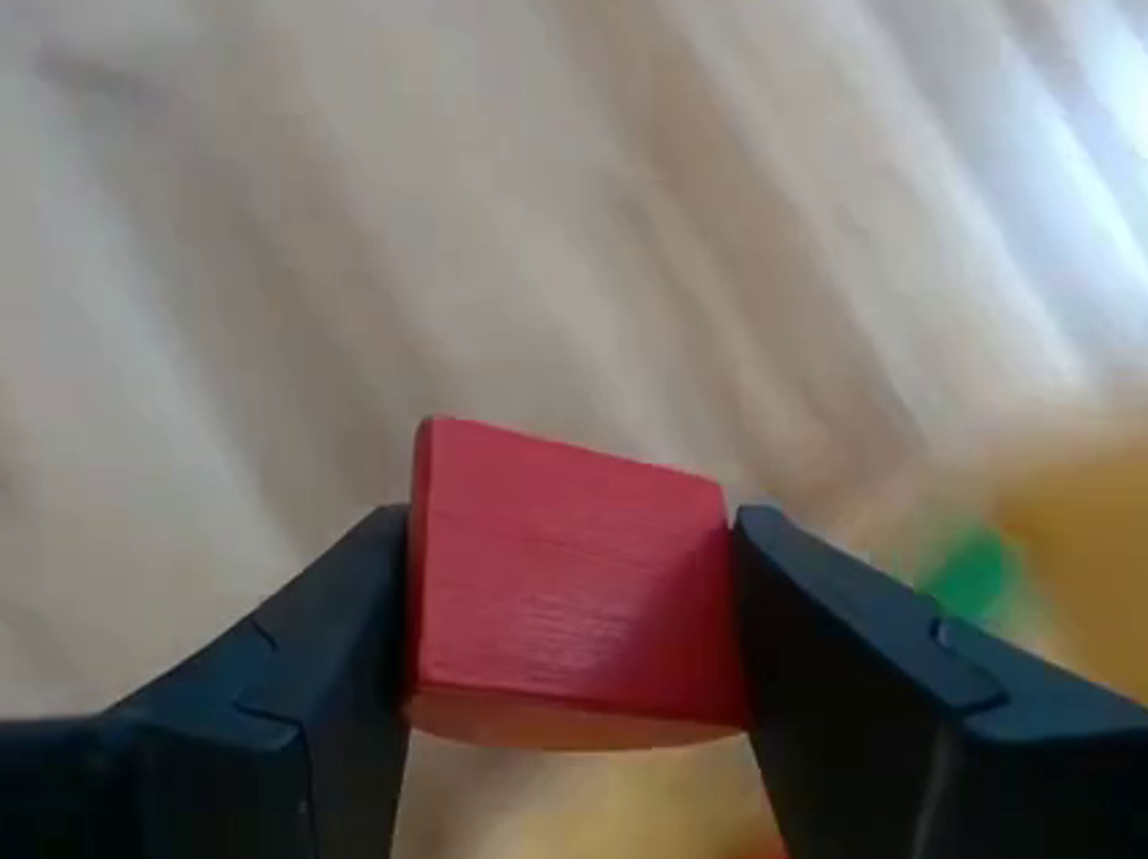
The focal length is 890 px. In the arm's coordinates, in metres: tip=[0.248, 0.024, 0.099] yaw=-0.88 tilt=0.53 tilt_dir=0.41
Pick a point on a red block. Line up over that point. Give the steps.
Red block: at (576, 612)
Where the gripper would land: (581, 539)
Error right in the picture ~ -0.006 m
Error up in the picture ~ -0.007 m
Picture right, in the arm's axes = (cos(yaw), sin(yaw)) = (cos(-0.88), sin(-0.88)) = (0.637, -0.771)
Picture up, in the arm's axes = (-sin(yaw), cos(yaw)) = (0.771, 0.637)
Move = error right * picture right + error up * picture up = -0.006 * (0.637, -0.771) + (-0.007) * (0.771, 0.637) = (-0.009, 0.000) m
Goal = tip + move = (0.248, 0.024) + (-0.009, 0.000) = (0.239, 0.024) m
Distance to move = sqrt((-0.009)**2 + 0.000**2) = 0.009 m
Lined up to begin with (within 0.02 m)? 0.009 < 0.02, so yes
